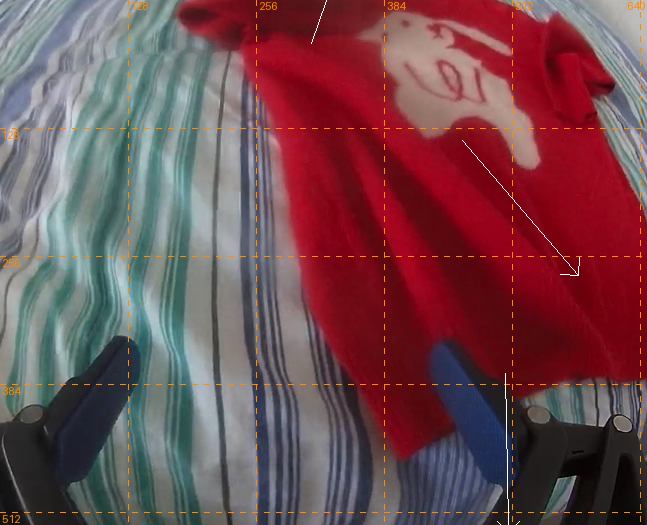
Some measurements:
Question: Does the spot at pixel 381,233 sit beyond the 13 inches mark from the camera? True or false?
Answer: False.

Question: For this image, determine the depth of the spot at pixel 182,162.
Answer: 7.0 inches.

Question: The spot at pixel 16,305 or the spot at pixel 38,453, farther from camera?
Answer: The spot at pixel 16,305.

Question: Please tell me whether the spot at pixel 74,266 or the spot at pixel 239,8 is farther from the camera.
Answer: The spot at pixel 239,8.

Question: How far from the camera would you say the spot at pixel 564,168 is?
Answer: 8.3 inches.

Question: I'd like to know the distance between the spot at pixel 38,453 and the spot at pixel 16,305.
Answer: 5.0 inches.

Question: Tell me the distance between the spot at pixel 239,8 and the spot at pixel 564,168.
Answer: 10.9 inches.

